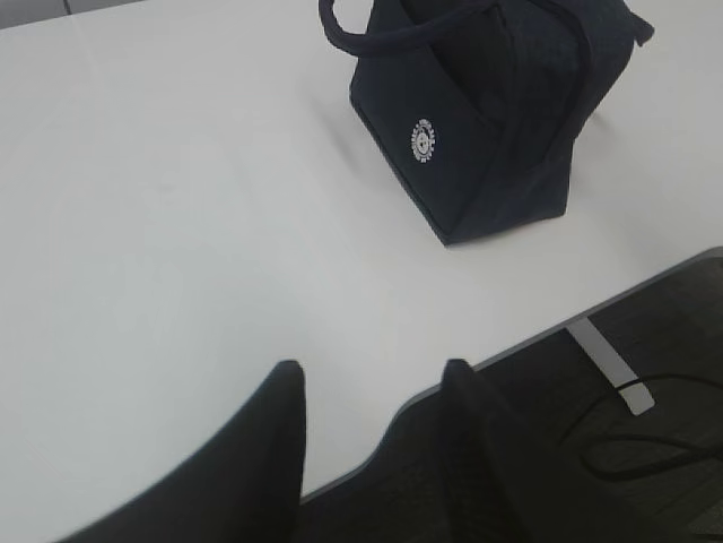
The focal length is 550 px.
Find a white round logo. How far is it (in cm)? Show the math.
Position in the image: (421, 141)
Opposite edges: (423, 119), (423, 162)
Span in the image = 162 - 119 = 43 px
Real span: about 3.5 cm
Depth = focal length * real span / span in the image = 550 * 3.5 / 43 = 44.8 cm
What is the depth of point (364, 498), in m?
1.07
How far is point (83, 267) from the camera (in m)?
0.46
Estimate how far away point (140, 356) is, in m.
0.42
